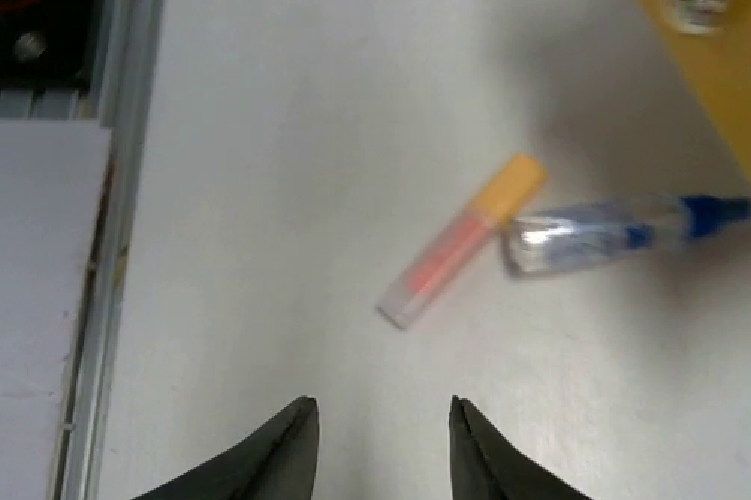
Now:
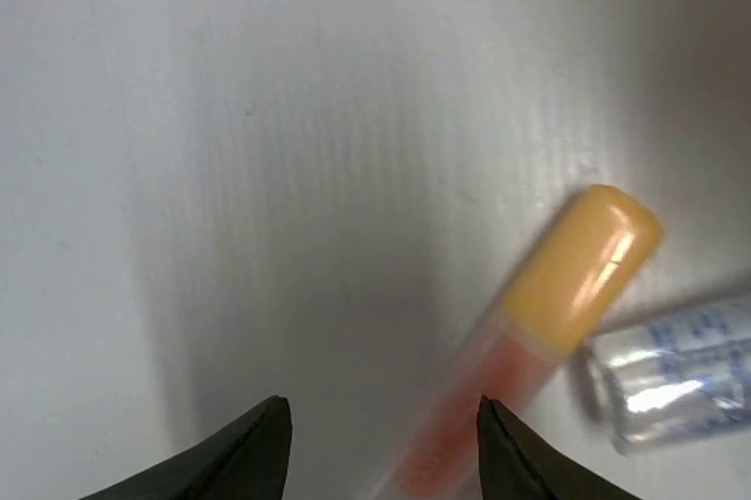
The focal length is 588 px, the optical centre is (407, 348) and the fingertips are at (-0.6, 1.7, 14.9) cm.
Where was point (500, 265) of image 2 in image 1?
[473, 190]
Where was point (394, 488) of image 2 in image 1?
[401, 284]
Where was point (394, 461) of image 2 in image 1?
[403, 267]
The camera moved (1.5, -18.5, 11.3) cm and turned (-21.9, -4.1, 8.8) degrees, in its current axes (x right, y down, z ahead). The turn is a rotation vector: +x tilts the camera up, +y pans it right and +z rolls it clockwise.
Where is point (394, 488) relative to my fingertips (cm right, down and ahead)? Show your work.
Match in image 1: (401, 284)
Lens distortion: small
Corrected for the turn = (401, 284) rotated by (21.9, 4.1, -8.8) degrees = (415, 33)
Shift in y = 33 - 488 = -455 px
Pixels from centre = 33 - 348 = -315 px
Depth = (focal length * move down - pixels from centre * move ahead) / shift = (588 * (-18.5) - (-315) * 11.3) / (-455) = (-10878 - (-3559.5)) / (-455) = -7318.5 / (-455) = 16.1 cm
Right of the camera = (x - centre x) * depth / focal length = (394 - 407) * 16.1 / 588 = -0.4 cm
Down from the camera = (y - centre y) * depth / focal length = (488 - 348) * 16.1 / 588 = 3.8 cm
From the fingertips = (right, down, depth) - fingertips = (-0.4, 3.8, 16.1) - (-0.6, 1.7, 14.9) = (0.2, 2.1, 1.2) cm
Would closing now pinch that exact spot? no
